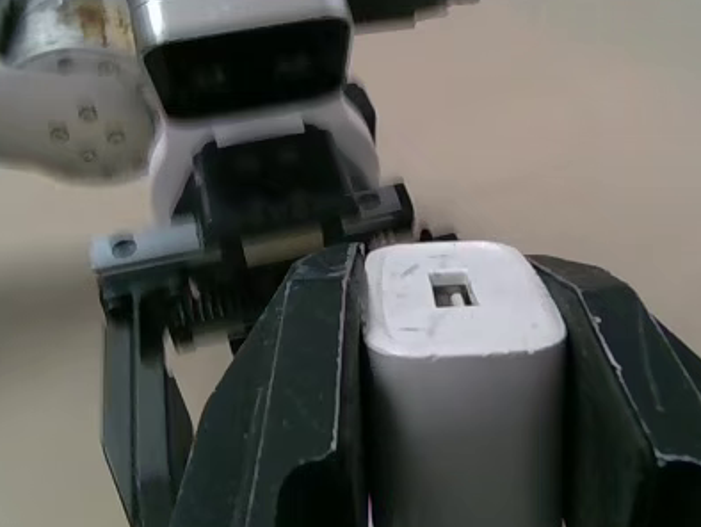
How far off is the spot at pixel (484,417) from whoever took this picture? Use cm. Around 7.2 cm.
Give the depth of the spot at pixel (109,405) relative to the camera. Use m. Around 0.146 m.
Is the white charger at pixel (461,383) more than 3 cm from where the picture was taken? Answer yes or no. Yes.
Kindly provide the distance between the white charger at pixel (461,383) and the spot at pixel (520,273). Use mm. It comes to 19 mm.
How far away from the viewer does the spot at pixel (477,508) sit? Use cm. It's about 7.7 cm away.
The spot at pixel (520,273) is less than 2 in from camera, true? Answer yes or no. No.
